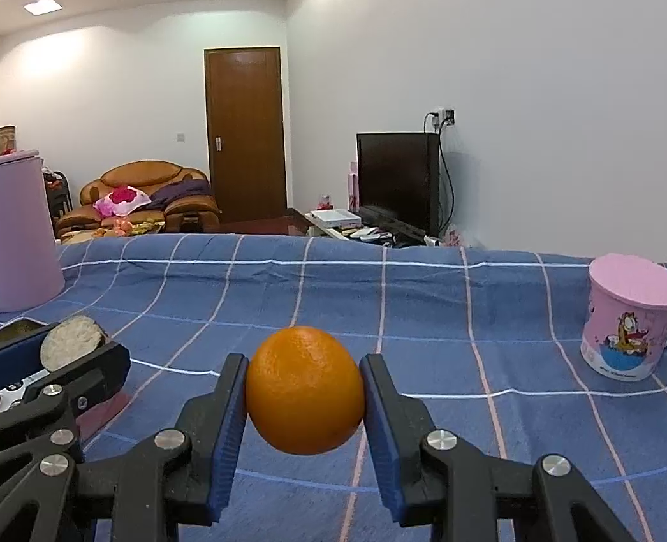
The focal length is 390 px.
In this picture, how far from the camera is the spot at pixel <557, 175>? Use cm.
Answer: Roughly 108.2 cm.
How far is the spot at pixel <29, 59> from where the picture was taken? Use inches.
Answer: Roughly 116.8 in.
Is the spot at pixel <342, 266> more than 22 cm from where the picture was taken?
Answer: Yes.
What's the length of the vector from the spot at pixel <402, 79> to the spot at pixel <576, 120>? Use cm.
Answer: Roughly 114.4 cm.
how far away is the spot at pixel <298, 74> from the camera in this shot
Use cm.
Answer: Roughly 366.9 cm.
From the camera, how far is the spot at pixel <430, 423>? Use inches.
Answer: Roughly 3.3 in.
